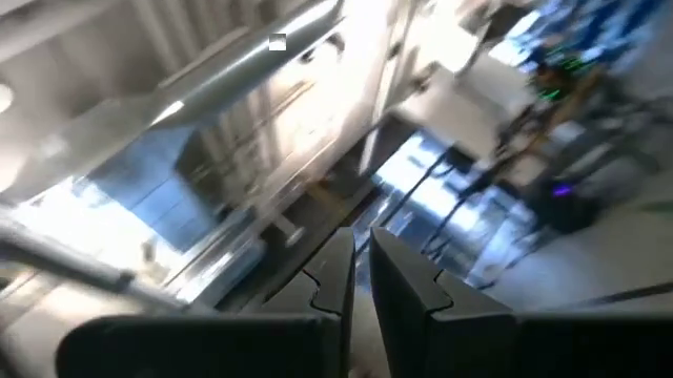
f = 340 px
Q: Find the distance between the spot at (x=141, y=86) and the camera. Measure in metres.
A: Approximately 2.03 m.
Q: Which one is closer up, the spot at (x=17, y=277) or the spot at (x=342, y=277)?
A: The spot at (x=342, y=277), it seems.
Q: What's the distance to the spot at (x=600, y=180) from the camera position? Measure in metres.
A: The depth is 3.09 m.
